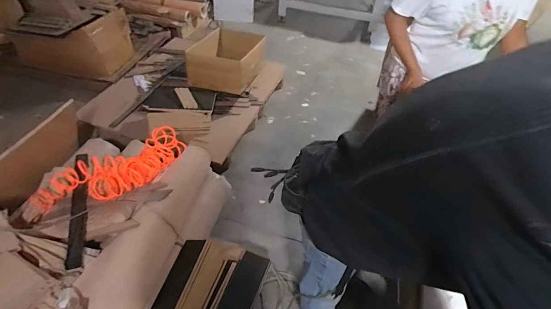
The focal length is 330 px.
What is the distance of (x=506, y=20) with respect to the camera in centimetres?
112.4

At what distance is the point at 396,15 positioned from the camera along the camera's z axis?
4.130 ft

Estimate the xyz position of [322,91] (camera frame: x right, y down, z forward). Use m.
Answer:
(0.369, -0.499, 2.607)

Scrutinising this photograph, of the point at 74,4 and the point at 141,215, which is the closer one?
the point at 141,215

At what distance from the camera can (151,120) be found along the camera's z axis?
181.6 cm

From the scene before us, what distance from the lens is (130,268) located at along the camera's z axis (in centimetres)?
114.6

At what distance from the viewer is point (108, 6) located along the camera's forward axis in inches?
86.50

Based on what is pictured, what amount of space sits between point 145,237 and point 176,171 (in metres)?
0.347

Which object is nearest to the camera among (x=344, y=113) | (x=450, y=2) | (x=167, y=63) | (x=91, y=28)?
(x=450, y=2)

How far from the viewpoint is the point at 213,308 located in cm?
121.7

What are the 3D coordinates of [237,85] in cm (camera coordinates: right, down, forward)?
(-24.4, -44.5, 211.3)

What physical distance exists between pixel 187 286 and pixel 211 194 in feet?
1.483

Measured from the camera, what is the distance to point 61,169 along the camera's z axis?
4.543ft

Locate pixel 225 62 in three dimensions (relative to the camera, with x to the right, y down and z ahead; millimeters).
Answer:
(-304, -560, 2014)

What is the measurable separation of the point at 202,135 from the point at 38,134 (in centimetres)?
79.5

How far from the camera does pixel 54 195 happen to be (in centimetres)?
129.9

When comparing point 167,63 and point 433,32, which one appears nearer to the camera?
point 433,32

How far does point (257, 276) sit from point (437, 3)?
1181mm

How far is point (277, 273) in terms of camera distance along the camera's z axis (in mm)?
1432

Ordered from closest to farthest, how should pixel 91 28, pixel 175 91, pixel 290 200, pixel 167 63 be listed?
pixel 290 200 → pixel 175 91 → pixel 91 28 → pixel 167 63

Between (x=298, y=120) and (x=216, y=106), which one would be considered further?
(x=298, y=120)

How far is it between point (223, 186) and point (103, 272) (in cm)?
61.0

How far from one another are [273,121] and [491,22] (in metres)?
1.324
